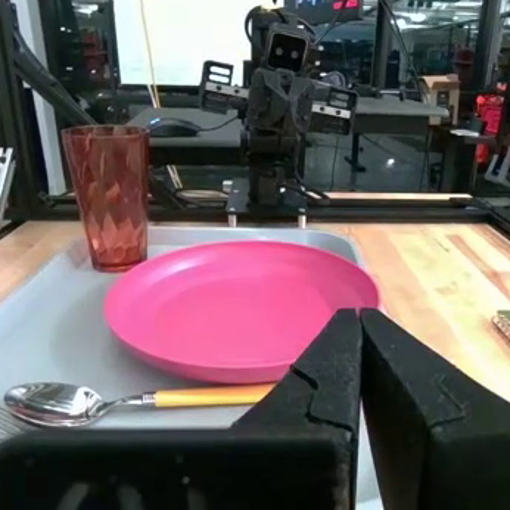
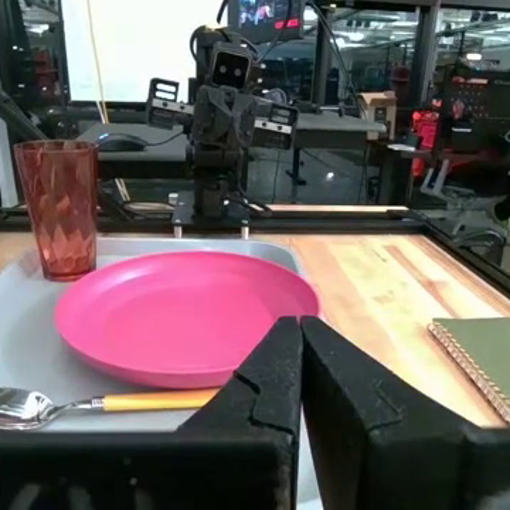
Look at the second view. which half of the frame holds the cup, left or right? Left.
